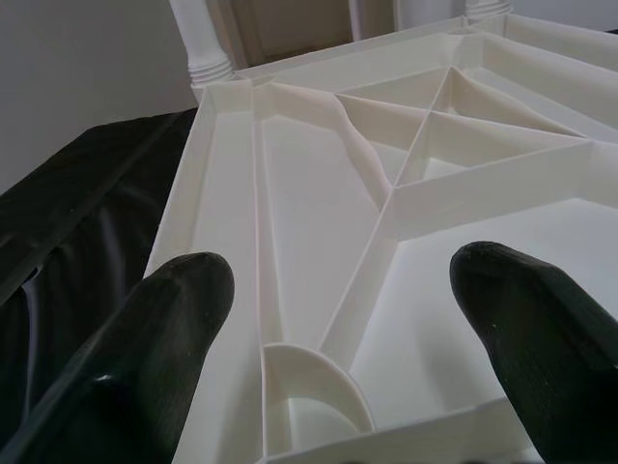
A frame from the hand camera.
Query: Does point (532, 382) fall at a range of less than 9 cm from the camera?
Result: yes
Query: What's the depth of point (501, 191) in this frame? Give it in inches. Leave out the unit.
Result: 6.9
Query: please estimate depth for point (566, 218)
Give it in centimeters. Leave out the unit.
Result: 17.4
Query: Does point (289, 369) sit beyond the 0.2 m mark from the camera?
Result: no
